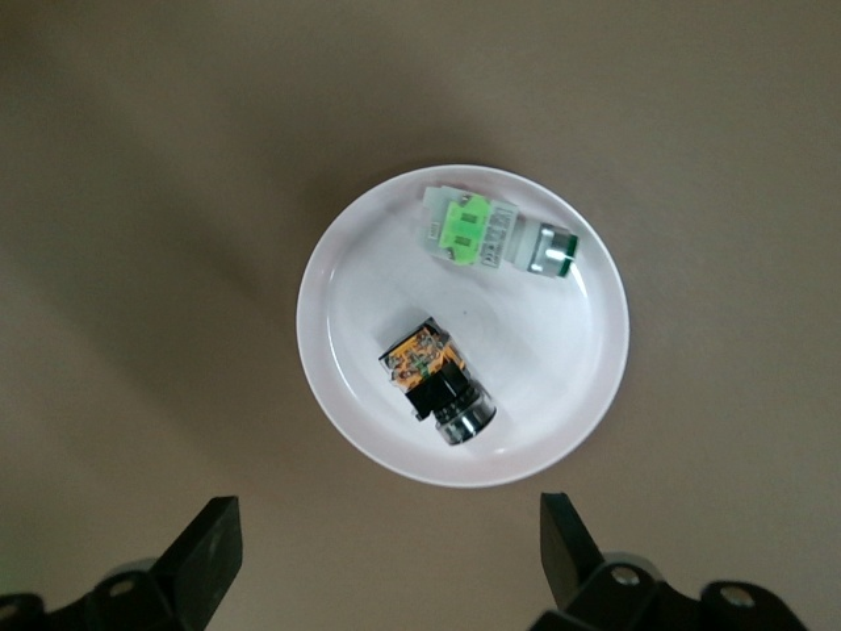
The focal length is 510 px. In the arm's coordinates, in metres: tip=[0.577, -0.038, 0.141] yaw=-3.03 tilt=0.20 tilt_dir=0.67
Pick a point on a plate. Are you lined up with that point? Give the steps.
Plate: pixel (542, 341)
Where the gripper would land: (438, 379)
Offset right in the image ≈ 0.057 m
Offset up in the image ≈ 0.017 m
Image right, in the arm's axes = (cos(yaw), sin(yaw)) = (cos(-3.03), sin(-3.03)) = (-0.994, -0.111)
Image up, in the arm's axes = (-sin(yaw), cos(yaw)) = (0.111, -0.994)
Move = offset right * image right + offset up * image up = 0.057 * (-0.994, -0.111) + 0.017 * (0.111, -0.994) = (-0.055, -0.023) m
New position = tip + move = (0.577, -0.038) + (-0.055, -0.023) = (0.522, -0.061) m
Length of the move = sqrt((-0.055)^2 + (-0.023)^2) = 0.060 m
Lined up (within 0.02 m)? 0.060 >= 0.02, so no
